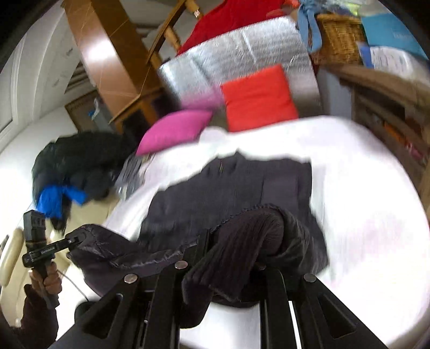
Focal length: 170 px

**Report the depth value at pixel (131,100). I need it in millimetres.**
1041 millimetres

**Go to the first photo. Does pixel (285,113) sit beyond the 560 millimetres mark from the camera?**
yep

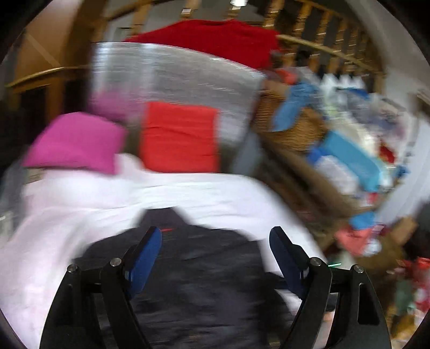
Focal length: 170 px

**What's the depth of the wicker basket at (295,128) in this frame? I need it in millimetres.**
691 millimetres

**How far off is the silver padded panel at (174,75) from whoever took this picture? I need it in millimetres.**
755 millimetres

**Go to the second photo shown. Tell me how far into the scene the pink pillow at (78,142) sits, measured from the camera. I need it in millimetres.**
412 millimetres

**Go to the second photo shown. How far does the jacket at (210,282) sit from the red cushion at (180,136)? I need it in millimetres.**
711 millimetres

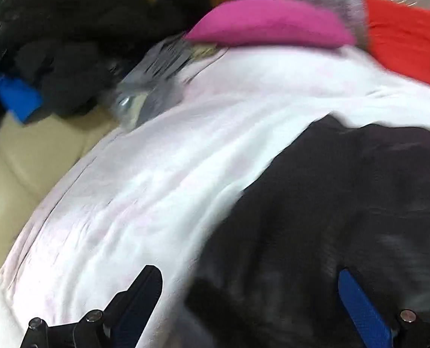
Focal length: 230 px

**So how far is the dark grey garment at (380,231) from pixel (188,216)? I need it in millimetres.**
189 millimetres

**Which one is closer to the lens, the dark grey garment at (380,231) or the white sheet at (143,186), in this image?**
the dark grey garment

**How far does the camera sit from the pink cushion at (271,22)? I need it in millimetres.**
443 millimetres

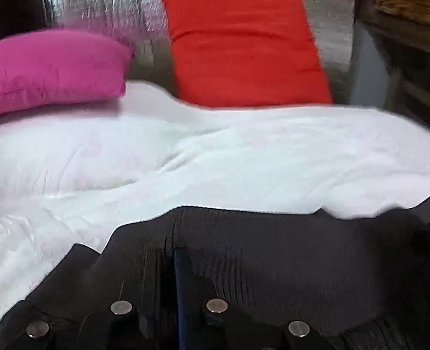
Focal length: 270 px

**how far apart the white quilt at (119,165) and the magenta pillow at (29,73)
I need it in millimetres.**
203 millimetres

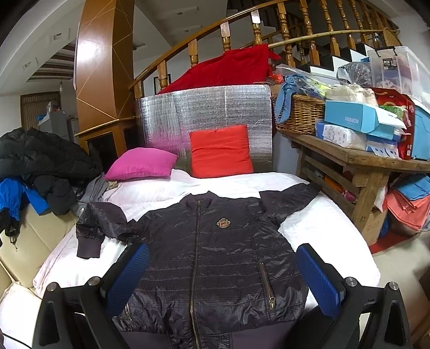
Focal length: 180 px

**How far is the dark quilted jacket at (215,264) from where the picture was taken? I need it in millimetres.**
428 millimetres

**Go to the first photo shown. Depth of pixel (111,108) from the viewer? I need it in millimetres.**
1129 millimetres

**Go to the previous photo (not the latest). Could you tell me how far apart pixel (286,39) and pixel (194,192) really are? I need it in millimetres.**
539 millimetres

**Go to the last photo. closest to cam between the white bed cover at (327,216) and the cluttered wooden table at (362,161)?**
the cluttered wooden table

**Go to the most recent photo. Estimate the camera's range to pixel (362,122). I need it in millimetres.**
471 millimetres

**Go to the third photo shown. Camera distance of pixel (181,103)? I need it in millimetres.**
592 millimetres

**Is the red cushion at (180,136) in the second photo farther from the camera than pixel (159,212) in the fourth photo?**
yep

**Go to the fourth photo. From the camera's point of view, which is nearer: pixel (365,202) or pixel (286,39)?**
pixel (365,202)

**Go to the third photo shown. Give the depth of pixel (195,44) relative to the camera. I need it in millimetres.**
569 millimetres

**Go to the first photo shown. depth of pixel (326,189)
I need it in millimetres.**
340 millimetres

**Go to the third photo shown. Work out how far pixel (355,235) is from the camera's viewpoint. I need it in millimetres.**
122 millimetres

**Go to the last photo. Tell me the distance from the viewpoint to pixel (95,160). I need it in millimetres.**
996 millimetres

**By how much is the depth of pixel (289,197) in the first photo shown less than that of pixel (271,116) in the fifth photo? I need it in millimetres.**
930 millimetres

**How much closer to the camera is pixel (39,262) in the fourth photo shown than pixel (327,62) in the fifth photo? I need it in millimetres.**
930 millimetres

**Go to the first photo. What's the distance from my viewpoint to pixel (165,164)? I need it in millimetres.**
879 millimetres

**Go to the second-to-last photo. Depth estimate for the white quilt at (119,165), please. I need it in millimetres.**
363 millimetres

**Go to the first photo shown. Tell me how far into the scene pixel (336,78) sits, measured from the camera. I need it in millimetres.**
689 millimetres

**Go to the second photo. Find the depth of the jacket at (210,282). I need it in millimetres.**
366 millimetres

